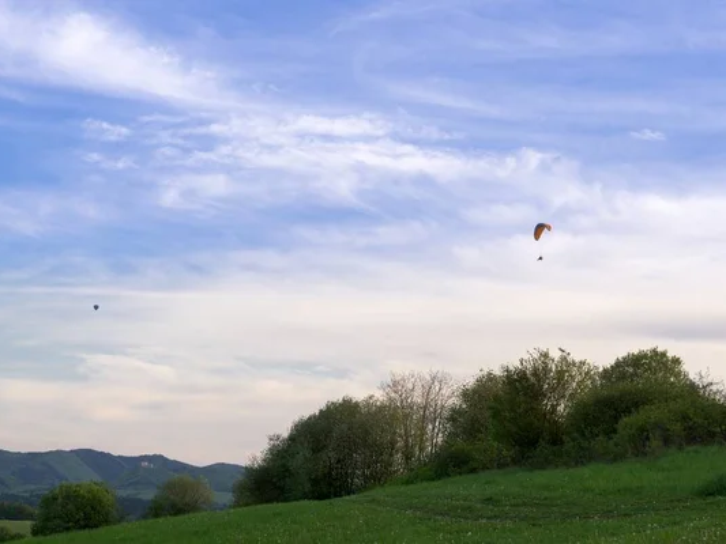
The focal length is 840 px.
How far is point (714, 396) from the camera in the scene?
55.1m

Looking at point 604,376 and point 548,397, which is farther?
point 604,376

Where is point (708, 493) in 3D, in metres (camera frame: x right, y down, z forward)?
(13.19, 8.44, 32.16)

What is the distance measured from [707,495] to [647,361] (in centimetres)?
4496

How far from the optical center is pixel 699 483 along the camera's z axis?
34010 millimetres

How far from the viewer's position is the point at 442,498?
39.1 m

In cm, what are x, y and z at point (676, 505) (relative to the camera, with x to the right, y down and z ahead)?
(1114, 831, 2998)

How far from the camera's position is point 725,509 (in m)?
27.1

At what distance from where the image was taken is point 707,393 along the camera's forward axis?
58.5 metres

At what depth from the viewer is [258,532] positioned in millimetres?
33988

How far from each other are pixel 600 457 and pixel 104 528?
97.5 ft

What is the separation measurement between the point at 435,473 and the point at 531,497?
30.5 meters

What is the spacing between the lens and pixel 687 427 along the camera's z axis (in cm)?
4779

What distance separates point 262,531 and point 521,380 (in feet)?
106

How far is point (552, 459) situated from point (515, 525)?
2713 cm

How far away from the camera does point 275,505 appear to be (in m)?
49.0

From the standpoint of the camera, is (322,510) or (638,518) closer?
(638,518)

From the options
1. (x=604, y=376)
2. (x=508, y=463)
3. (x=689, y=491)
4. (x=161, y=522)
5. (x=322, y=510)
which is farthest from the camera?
(x=604, y=376)

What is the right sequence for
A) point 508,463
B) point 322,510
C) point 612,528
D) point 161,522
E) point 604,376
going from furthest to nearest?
point 604,376, point 508,463, point 161,522, point 322,510, point 612,528

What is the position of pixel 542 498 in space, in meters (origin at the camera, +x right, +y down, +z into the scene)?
(7.50, 9.46, 35.05)

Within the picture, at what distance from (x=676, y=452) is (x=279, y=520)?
69.5 feet

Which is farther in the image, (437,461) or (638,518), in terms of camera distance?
(437,461)

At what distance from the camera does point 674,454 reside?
4315 cm
